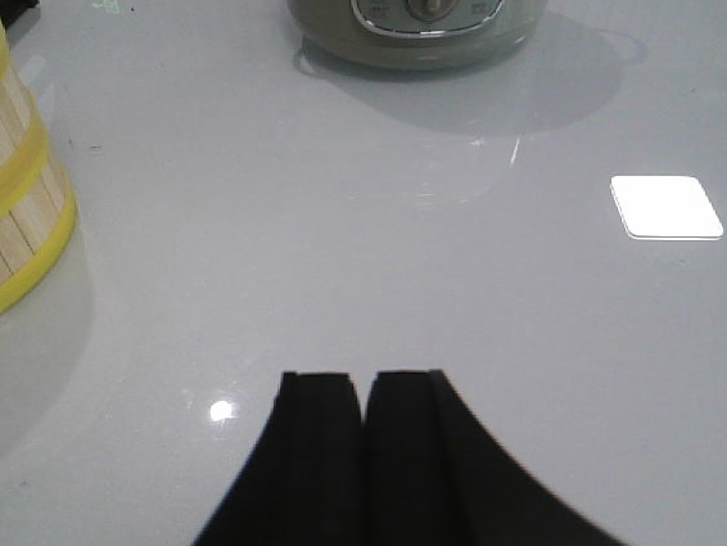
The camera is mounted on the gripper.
[request] the depth at point (470, 461) in centimetres? Digits only.
[reply] 8.8
[request] Looking at this photo, what's the depth of point (579, 125) in centimetres? Digits only.
[reply] 50.6
[request] Point (537, 315) closer than 22 centimetres to the lens? Reply YES or NO.
[reply] NO.
[request] is point (389, 406) behind point (558, 429) depth-wise
Reply YES or NO.
[reply] NO.
[request] Checking: how far is point (68, 131) from my camera right now in centimetres? Digits only.
[reply] 51.8
